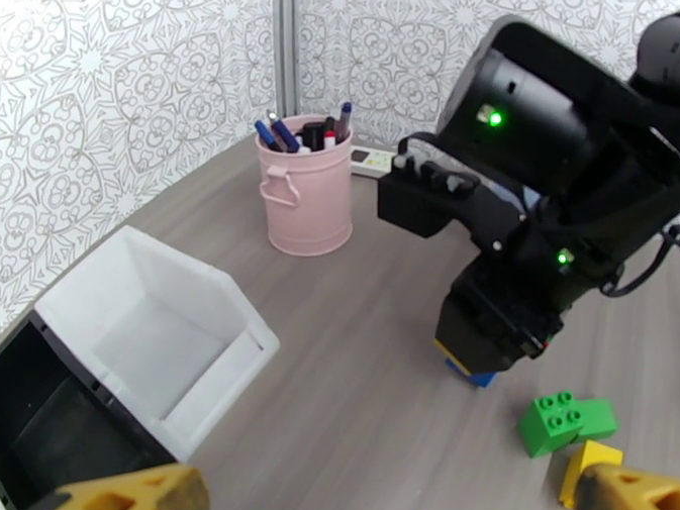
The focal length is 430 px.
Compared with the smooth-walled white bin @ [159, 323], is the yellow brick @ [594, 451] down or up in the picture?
down

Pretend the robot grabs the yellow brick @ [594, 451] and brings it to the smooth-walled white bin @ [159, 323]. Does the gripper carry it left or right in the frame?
left

